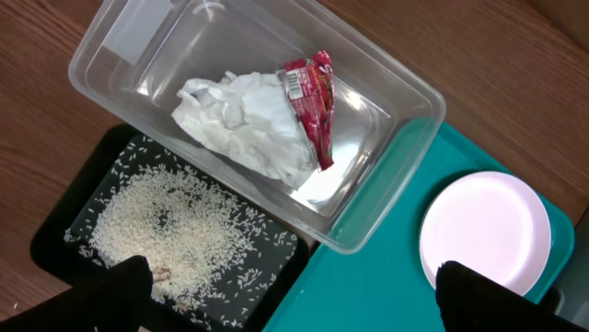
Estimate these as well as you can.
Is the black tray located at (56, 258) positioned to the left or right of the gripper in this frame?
left
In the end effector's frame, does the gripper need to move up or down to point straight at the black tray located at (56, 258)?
down
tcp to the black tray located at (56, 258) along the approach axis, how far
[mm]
199 mm
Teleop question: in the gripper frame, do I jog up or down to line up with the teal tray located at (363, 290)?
down
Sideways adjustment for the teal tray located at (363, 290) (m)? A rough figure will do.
right: 0.09 m
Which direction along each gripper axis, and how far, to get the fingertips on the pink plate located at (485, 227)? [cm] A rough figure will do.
right: 26 cm, then down: 18 cm, then forward: 26 cm
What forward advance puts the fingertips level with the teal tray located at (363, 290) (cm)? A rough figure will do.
22 cm
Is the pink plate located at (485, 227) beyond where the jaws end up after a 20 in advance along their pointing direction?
nope
